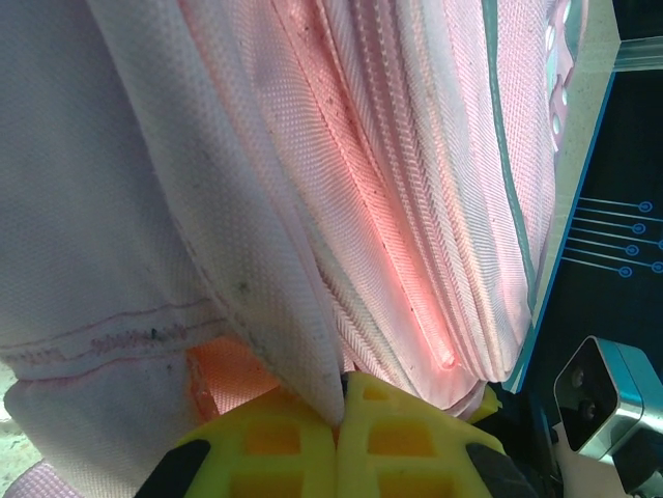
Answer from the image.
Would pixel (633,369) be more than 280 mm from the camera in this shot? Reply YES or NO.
NO

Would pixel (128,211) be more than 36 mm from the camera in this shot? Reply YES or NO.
YES

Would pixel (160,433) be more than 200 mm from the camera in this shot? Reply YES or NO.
NO

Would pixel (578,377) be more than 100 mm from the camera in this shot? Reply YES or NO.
YES

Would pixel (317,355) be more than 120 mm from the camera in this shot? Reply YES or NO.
NO

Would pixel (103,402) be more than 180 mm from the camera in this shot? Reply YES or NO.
NO

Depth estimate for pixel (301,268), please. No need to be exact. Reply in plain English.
I'd estimate 71 mm.

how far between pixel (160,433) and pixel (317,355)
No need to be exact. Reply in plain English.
Looks like 45 mm.

